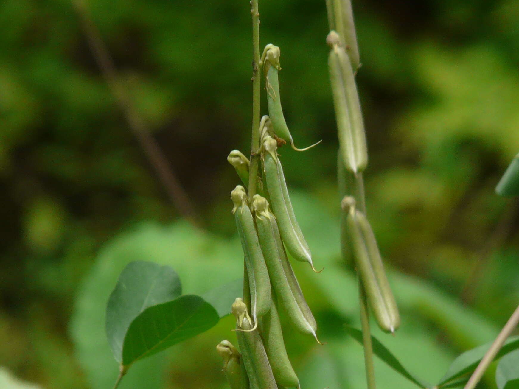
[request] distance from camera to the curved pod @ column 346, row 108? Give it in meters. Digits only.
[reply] 0.234
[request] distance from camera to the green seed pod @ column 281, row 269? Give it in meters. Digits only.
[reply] 0.229
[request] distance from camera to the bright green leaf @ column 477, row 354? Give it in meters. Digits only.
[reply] 0.272
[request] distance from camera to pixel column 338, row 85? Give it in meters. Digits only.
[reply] 0.235
